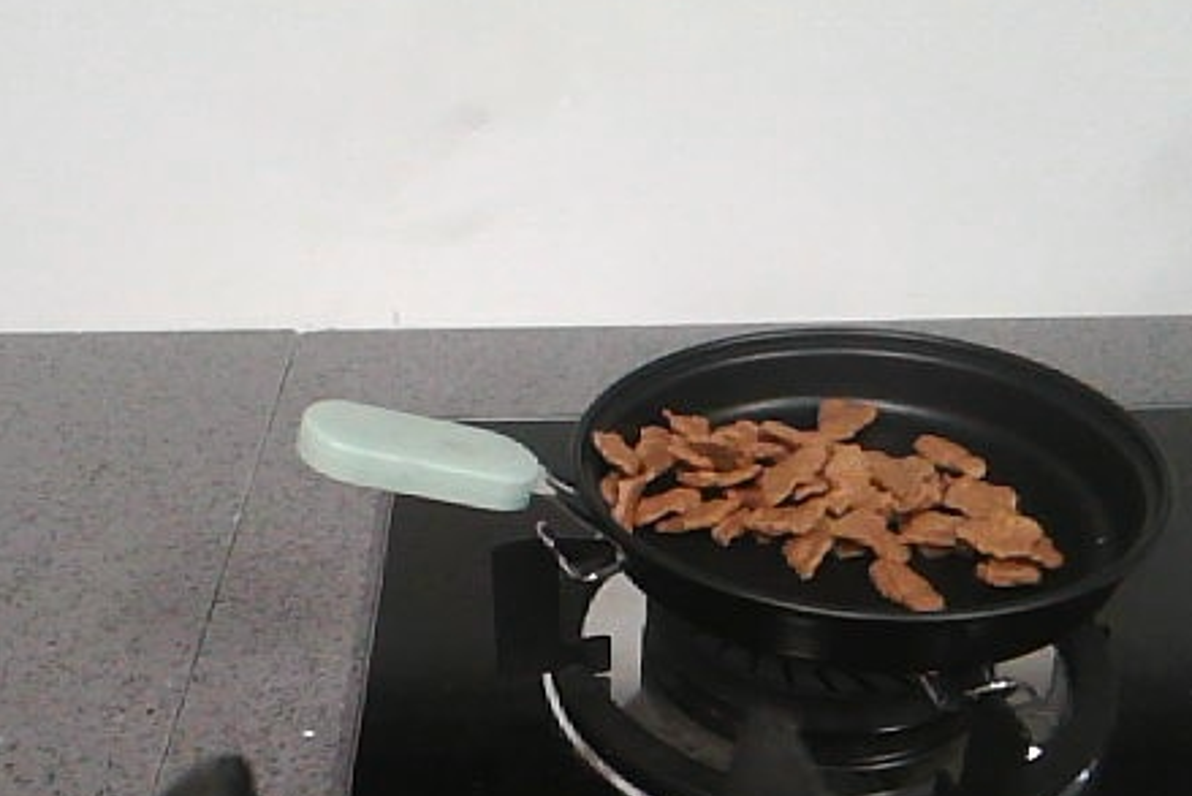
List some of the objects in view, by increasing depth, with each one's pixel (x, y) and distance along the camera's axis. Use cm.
- brown food piece: [997, 571]; 36.2 cm
- brown food piece: [894, 580]; 36.5 cm
- brown food piece: [1011, 536]; 36.8 cm
- brown food piece: [805, 552]; 37.5 cm
- brown food piece: [867, 528]; 37.6 cm
- brown food piece: [924, 528]; 37.8 cm
- brown food piece: [976, 498]; 39.0 cm
- brown food piece: [710, 512]; 39.3 cm
- brown food piece: [913, 482]; 39.3 cm
- brown food piece: [805, 463]; 39.6 cm
- brown food piece: [647, 509]; 39.9 cm
- brown food piece: [615, 449]; 40.6 cm
- black frying pan: [1076, 457]; 41.1 cm
- brown food piece: [943, 452]; 42.3 cm
- brown food piece: [837, 419]; 44.5 cm

